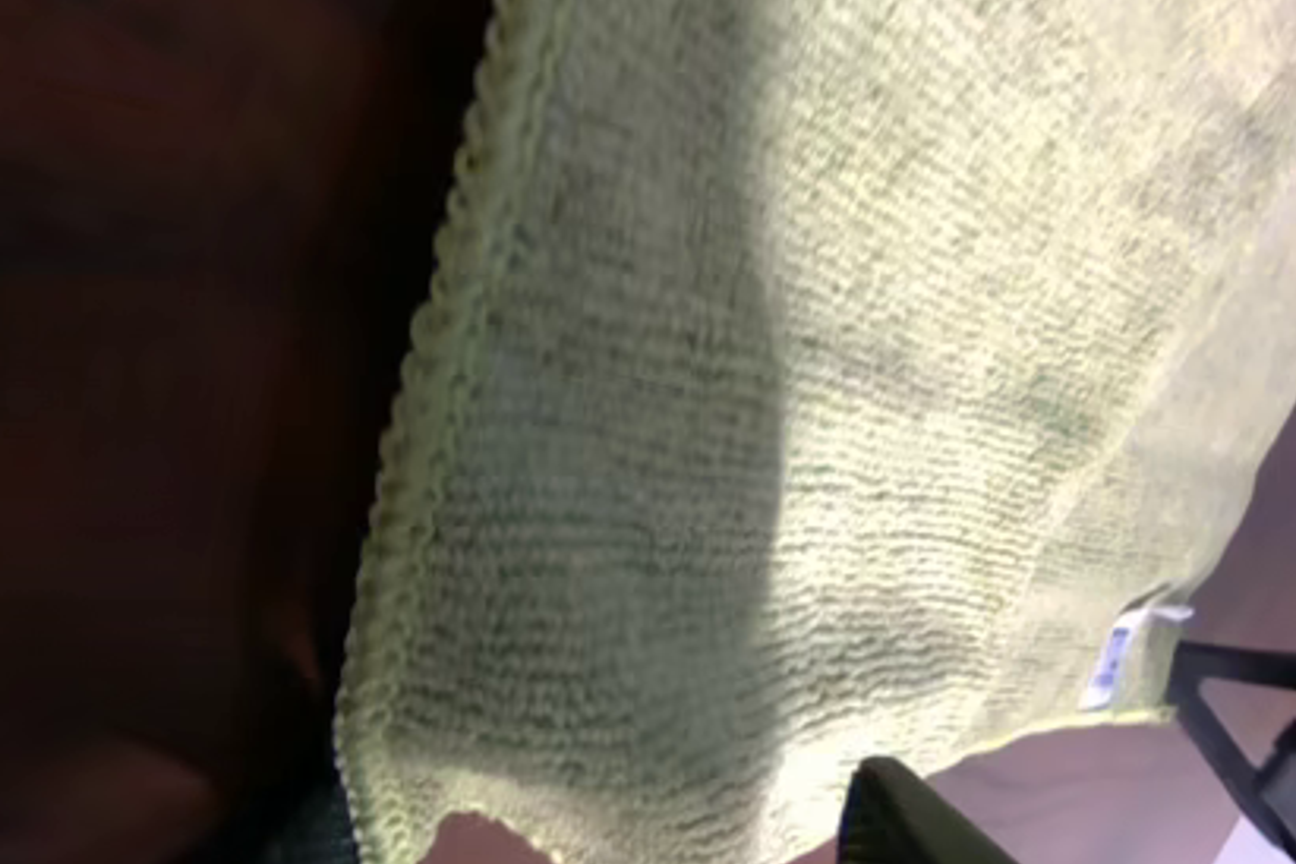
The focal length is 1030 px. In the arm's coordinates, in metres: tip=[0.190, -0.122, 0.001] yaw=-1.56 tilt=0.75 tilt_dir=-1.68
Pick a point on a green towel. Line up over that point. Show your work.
Green towel: at (950, 149)
Going straight down, the gripper lands at: (524, 753)
Offset right in the image ≈ 0.072 m
Offset up in the image ≈ 0.045 m
Image right, in the arm's axes = (cos(yaw), sin(yaw)) = (cos(-1.56), sin(-1.56)) = (0.011, -1.000)
Image up, in the arm's axes = (-sin(yaw), cos(yaw)) = (1.000, 0.011)
Move = offset right × image right + offset up × image up = 0.072 × (0.011, -1.000) + 0.045 × (1.000, 0.011) = (0.046, -0.072) m
New position = tip + move = (0.190, -0.122) + (0.046, -0.072) = (0.236, -0.194) m
Length of the move = √(0.046² + (-0.072)²) = 0.085 m
Lined up already (within 0.02 m)? 0.085 ≥ 0.02, so no
